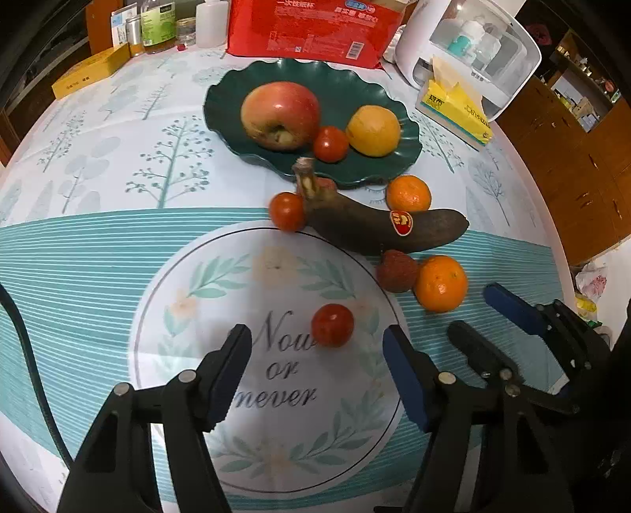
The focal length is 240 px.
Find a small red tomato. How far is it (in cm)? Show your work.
Location: (331, 323)
Endpoints: (332, 303), (332, 347)
Apparent size = 347 - 303 = 44 px
Physical size ≈ 2.6 cm
Distance = focal length * physical size / apparent size = 240 * 2.6 / 44 = 14.2 cm
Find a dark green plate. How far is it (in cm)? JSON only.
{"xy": [340, 91], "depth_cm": 26.2}
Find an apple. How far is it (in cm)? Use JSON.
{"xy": [279, 113], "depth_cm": 15.4}
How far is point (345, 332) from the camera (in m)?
0.141
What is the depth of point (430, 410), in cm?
6.1
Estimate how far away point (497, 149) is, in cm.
35.7
